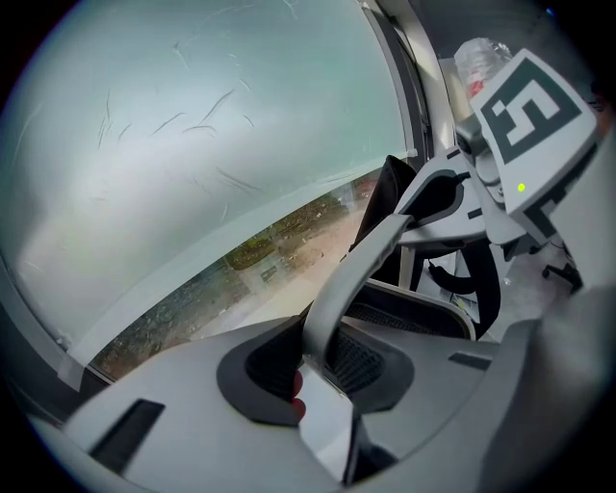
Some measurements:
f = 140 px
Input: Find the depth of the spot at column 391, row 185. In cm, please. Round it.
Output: About 26 cm from the camera.
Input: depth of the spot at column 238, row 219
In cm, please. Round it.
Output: About 24 cm.
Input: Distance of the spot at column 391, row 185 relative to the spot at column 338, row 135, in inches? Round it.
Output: I'd say 8 in.
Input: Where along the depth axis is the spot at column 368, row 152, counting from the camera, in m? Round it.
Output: 0.45 m, roughly.
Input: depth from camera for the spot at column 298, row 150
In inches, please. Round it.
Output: The camera is 11 in from the spot at column 298, row 150.
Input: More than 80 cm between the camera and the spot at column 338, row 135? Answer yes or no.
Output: No.
